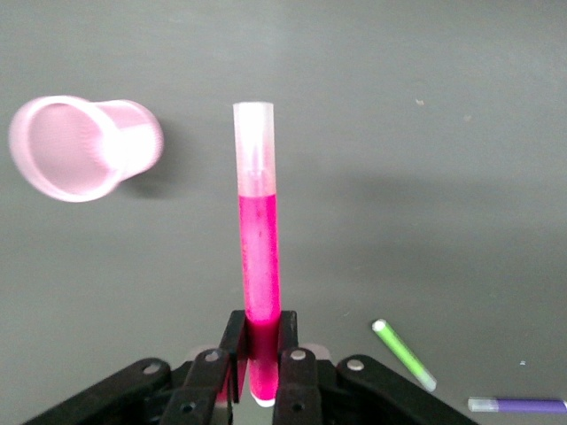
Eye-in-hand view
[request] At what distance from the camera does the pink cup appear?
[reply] Somewhere near 354 mm.
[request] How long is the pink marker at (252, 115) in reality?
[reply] around 129 mm
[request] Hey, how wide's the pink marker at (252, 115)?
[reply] Just about 15 mm.
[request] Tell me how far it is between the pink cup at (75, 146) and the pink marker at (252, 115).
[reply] roughly 306 mm
